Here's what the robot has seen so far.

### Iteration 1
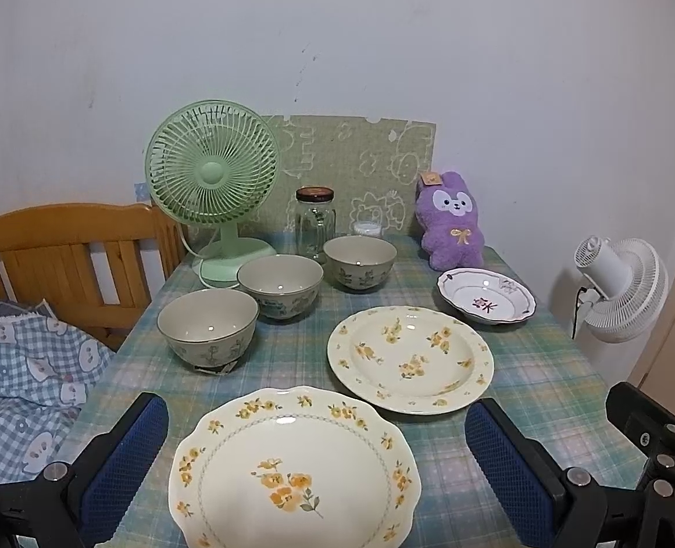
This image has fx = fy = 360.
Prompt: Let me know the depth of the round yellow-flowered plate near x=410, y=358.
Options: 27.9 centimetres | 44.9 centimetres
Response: 44.9 centimetres

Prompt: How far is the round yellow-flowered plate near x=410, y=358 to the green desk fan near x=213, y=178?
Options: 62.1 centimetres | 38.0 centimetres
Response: 38.0 centimetres

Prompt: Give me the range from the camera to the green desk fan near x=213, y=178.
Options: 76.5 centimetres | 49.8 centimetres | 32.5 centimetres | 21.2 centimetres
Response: 49.8 centimetres

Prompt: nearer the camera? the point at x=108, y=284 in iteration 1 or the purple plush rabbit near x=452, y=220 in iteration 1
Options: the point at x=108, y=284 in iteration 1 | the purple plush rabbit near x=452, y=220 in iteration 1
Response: the purple plush rabbit near x=452, y=220 in iteration 1


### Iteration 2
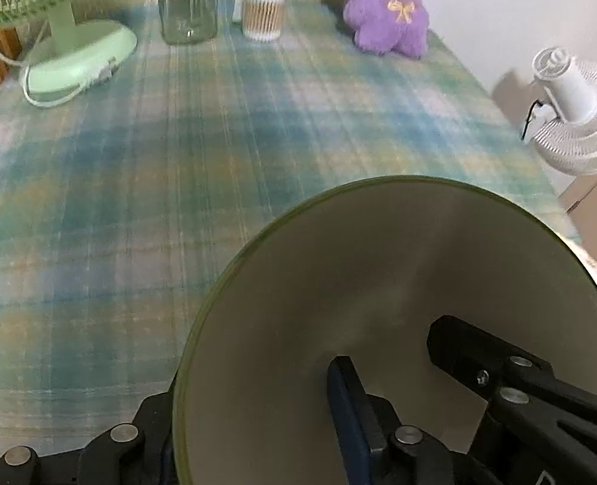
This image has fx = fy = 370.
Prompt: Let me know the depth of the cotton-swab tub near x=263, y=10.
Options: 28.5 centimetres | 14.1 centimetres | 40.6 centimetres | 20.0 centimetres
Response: 40.6 centimetres

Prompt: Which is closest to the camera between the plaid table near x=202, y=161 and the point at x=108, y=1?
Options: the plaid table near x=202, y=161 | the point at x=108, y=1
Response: the plaid table near x=202, y=161

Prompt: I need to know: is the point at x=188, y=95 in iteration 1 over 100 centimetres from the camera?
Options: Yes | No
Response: No

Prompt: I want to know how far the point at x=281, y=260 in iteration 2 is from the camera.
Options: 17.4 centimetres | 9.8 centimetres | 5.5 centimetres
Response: 9.8 centimetres

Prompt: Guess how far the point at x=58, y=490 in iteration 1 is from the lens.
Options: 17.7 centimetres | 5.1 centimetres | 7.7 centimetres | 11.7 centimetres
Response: 5.1 centimetres

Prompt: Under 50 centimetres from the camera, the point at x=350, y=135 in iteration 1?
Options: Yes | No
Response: No

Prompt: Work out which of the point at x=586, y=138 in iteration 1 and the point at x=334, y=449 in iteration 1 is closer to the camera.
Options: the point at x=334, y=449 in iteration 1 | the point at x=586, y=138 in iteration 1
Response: the point at x=334, y=449 in iteration 1

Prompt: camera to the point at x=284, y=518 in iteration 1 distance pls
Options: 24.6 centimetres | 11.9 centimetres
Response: 24.6 centimetres

